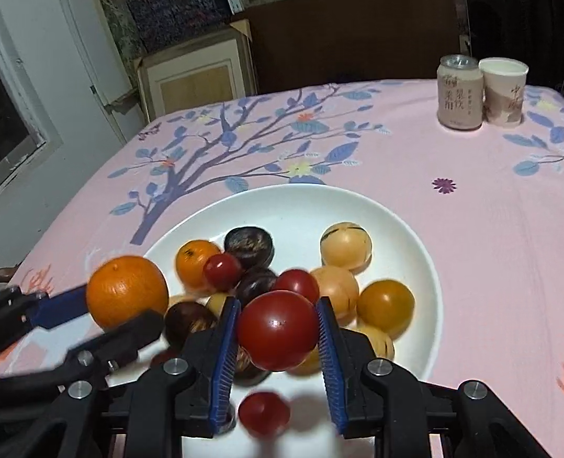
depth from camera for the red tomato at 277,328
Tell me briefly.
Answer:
Around 104 mm.
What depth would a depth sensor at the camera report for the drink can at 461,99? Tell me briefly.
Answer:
Somewhere near 341 mm.
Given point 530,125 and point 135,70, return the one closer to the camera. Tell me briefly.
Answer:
Point 530,125, it seems.
